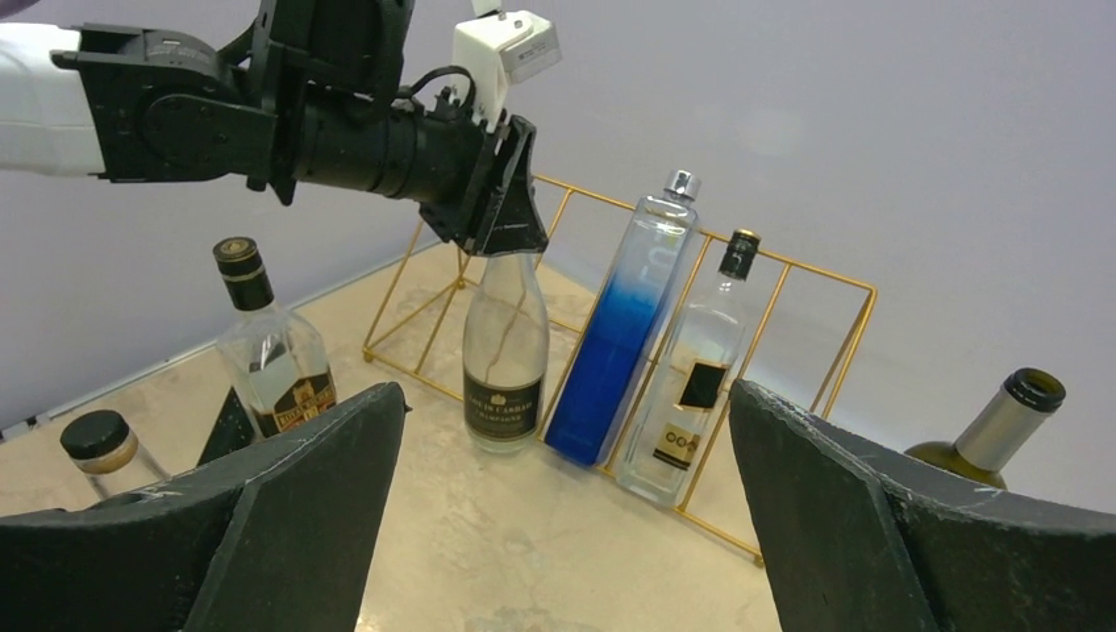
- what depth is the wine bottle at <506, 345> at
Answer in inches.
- Roughly 20.0 inches.
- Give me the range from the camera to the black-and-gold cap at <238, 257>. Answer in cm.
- It's about 40.0 centimeters away.
